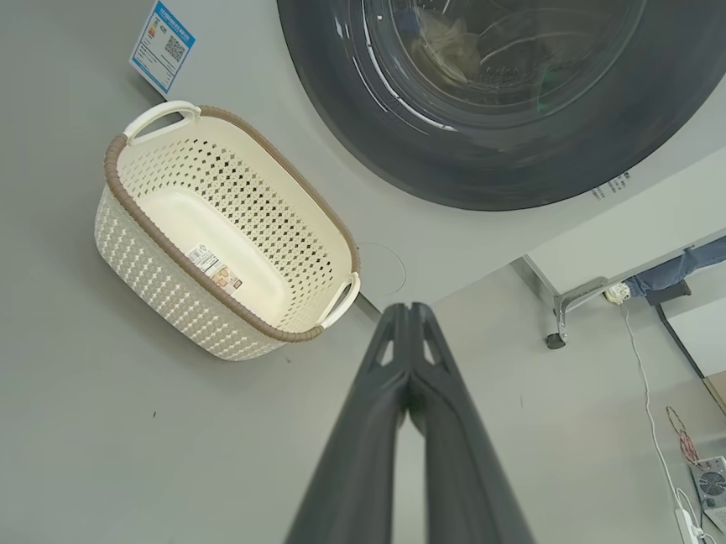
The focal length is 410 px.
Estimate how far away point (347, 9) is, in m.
0.48
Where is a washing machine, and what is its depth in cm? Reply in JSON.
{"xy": [471, 91], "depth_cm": 52.7}
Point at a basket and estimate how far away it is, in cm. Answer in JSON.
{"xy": [225, 240], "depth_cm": 60.5}
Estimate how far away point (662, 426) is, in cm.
198.3
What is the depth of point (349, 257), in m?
0.58
